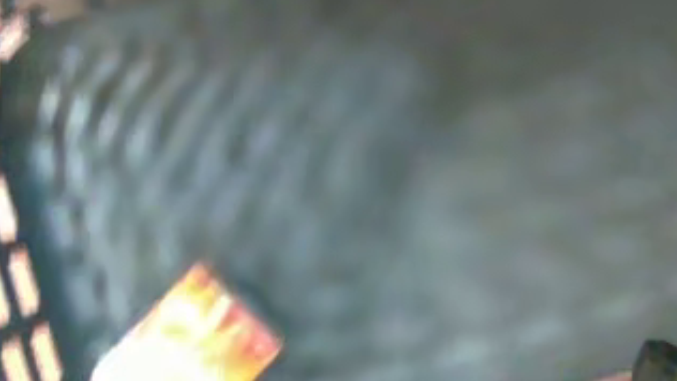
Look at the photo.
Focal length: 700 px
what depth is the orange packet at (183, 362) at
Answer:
Looks like 30 centimetres.
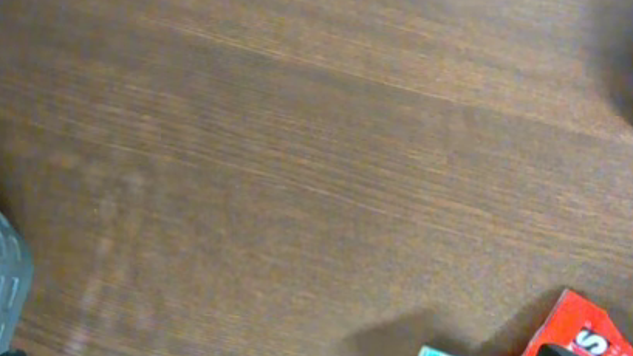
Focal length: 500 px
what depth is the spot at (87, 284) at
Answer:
Looks like 37 centimetres.
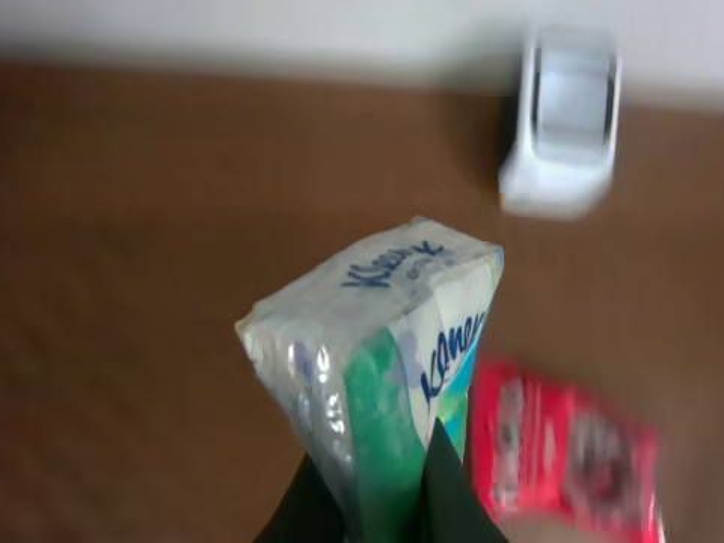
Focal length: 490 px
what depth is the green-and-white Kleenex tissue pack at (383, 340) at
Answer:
Looks like 7 centimetres.
